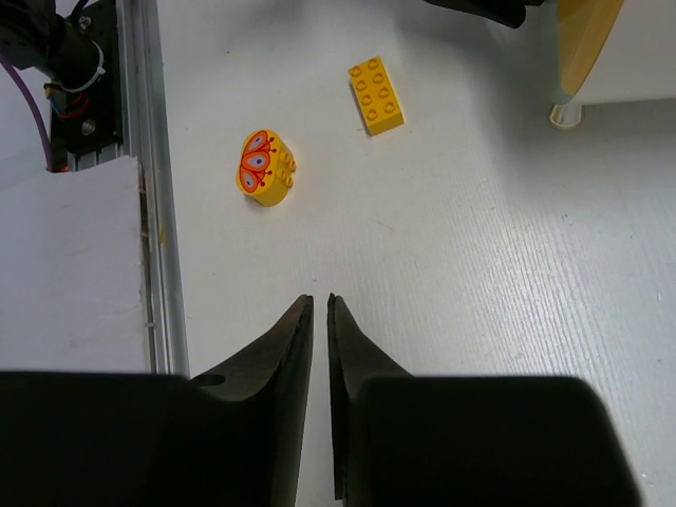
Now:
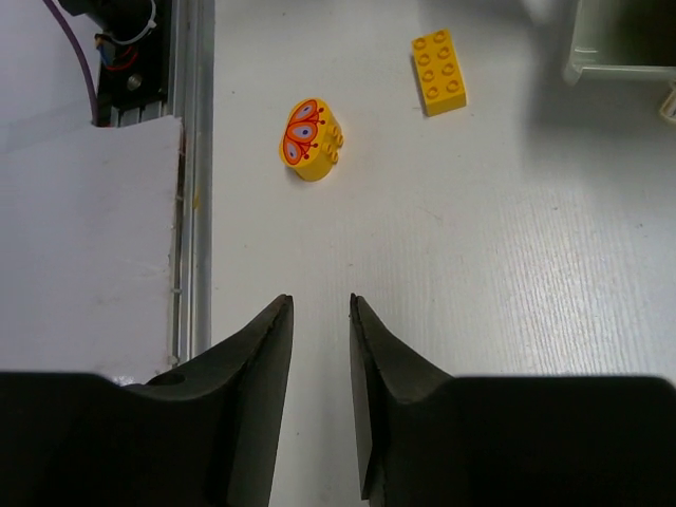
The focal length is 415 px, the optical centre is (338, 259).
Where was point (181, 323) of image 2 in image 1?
[158, 356]
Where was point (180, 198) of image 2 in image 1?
[145, 234]
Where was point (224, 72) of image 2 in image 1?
[176, 110]
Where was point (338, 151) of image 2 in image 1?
[292, 176]
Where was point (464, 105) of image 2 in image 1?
[401, 123]
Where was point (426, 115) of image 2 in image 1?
[369, 135]
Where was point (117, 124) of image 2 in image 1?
[75, 168]
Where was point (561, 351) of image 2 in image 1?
[512, 335]
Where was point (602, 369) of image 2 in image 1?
[549, 347]
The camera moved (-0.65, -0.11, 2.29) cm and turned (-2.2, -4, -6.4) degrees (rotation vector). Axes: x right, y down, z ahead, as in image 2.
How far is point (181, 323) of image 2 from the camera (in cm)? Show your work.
Match in image 1: (158, 356)
Lens distortion: small
Corrected for the turn = (158, 356) rotated by (2.2, 4, 6.4) degrees = (184, 319)
Shift in y = 319 − 323 = -4 px, too small to triangulate
Depth by eye ≈ 38.4 cm
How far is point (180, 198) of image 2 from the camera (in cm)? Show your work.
Match in image 1: (145, 234)
Lens distortion: small
Corrected for the turn = (145, 234) rotated by (2.2, 4, 6.4) degrees = (183, 200)
Shift in x = 183 − 180 = 3 px, too small to triangulate
Depth by eye ≈ 41.5 cm
